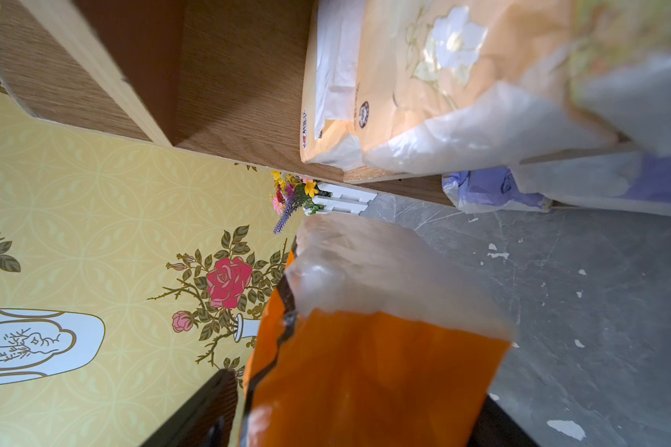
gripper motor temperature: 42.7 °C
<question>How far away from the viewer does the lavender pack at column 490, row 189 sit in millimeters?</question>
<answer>235</answer>
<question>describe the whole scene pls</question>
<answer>The view is tilted, with an orange and clear plastic package in the foreground near dark gripper parts. Wooden shelving holding peach-coloured plastic packs runs along the top, with purple-blue packs beside it on a scuffed grey surface. On the left is yellow floral wallpaper, and a small bunch of colourful flowers with a white picket-style holder sits near the shelf.</answer>
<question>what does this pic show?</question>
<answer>A wrist or gripper camera view of an orange and clear plastic package held up close, with wooden shelving, plastic-wrapped packs and floral wallpaper behind it.</answer>
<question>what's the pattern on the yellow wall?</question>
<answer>It has a floral design with pink roses and leafy stems over a faint repeating pattern.</answer>
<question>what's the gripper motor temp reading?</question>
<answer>The gripper motor temperature is 42.7 °C.</answer>
